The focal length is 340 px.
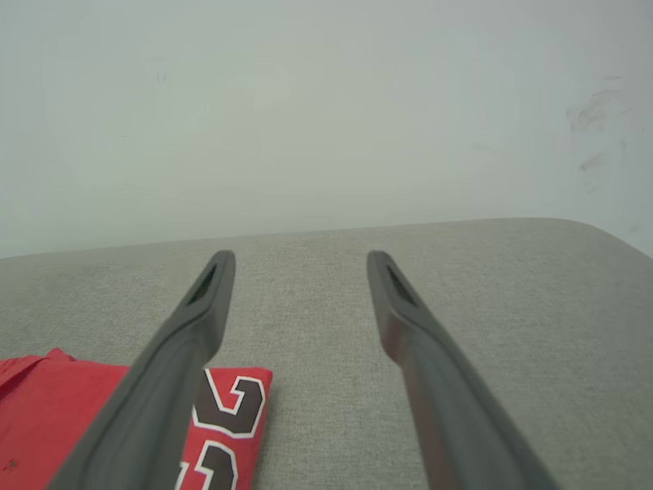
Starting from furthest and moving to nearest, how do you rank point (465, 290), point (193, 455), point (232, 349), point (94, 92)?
point (94, 92), point (465, 290), point (232, 349), point (193, 455)

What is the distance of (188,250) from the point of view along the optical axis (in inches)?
18.87

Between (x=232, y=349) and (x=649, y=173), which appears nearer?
(x=232, y=349)

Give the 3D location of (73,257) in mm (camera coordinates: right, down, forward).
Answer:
(-409, 20, 499)

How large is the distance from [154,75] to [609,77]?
76.6cm

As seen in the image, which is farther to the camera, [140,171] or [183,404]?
[140,171]

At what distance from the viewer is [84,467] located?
0.159ft

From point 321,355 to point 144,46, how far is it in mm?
601

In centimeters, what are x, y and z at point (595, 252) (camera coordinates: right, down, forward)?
(30.7, 0.9, 40.3)

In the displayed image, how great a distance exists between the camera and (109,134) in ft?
2.002

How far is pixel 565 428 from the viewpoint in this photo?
0.711 feet

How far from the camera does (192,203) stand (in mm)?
666

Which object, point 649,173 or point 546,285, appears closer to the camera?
point 546,285

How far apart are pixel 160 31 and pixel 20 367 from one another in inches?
21.79

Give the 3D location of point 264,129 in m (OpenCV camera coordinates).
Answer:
(-0.115, -0.212, 0.601)

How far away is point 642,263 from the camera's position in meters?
0.383

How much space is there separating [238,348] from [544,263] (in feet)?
1.096

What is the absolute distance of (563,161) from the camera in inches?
24.37

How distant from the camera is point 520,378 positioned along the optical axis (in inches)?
9.81

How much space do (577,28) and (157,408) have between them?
2.393ft

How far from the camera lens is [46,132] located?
60.9 centimetres

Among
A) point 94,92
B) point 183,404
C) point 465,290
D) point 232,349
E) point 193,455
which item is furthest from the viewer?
point 94,92

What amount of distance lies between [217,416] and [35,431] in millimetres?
126
